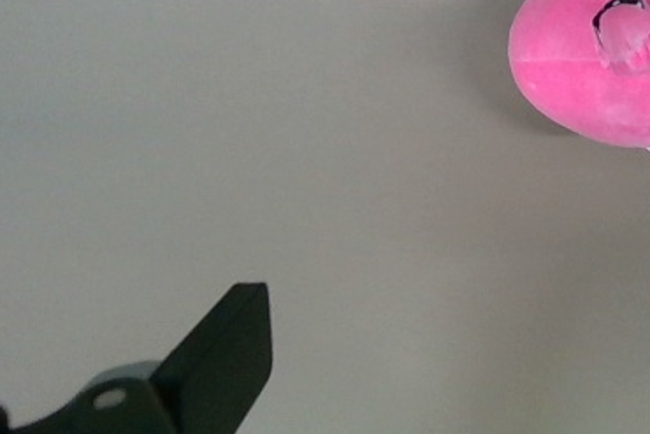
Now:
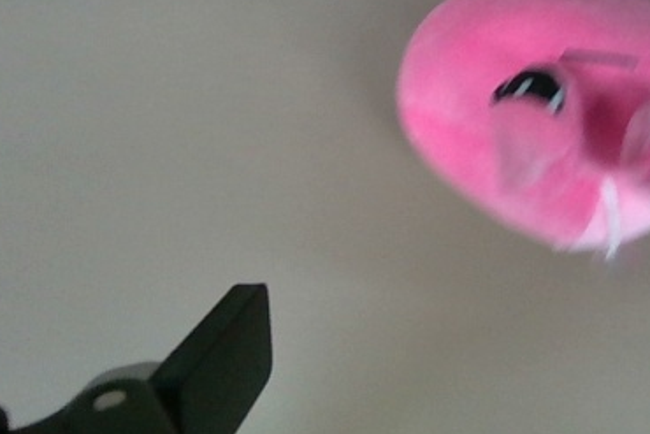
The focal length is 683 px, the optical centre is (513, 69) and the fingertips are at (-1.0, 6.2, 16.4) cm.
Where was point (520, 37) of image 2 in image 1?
out of view
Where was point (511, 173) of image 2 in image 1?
[621, 53]
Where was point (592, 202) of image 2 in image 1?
out of view
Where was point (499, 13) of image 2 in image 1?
out of view
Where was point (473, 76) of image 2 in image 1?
[573, 21]
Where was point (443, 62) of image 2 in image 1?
[548, 20]
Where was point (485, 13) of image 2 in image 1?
out of view
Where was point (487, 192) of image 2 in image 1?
[596, 106]
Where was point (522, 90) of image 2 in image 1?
[616, 4]
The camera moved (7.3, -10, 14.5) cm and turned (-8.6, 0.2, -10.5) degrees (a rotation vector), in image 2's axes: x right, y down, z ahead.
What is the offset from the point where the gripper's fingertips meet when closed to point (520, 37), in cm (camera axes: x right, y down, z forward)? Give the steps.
Same point in image 1: out of view, so can't triangulate
Depth by eye ≈ 31.9 cm
Right of the camera = (x − centre x) × depth ÷ focal length = (520 − 513) × 31.9 ÷ 683 = 0.3 cm
Down from the camera = (y − centre y) × depth ÷ focal length = (37 − 69) × 31.9 ÷ 683 = -1.5 cm
From the fingertips = (right, down, depth) − fingertips = (0.3, -1.5, 31.9) − (-1.0, 6.2, 16.4) = (1.3, -7.7, 15.5) cm
Is that point where the fingertips would close? no
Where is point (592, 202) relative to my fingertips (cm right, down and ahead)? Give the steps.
Same point in image 1: out of view, so can't triangulate
Depth by eye ≈ 31.2 cm
Right of the camera = (x − centre x) × depth ÷ focal length = (592 − 513) × 31.2 ÷ 683 = 3.6 cm
Down from the camera = (y − centre y) × depth ÷ focal length = (202 − 69) × 31.2 ÷ 683 = 6.1 cm
From the fingertips = (right, down, depth) − fingertips = (3.6, 6.1, 31.2) − (-1.0, 6.2, 16.4) = (4.6, -0.1, 14.8) cm
Is that point where the fingertips would close? no
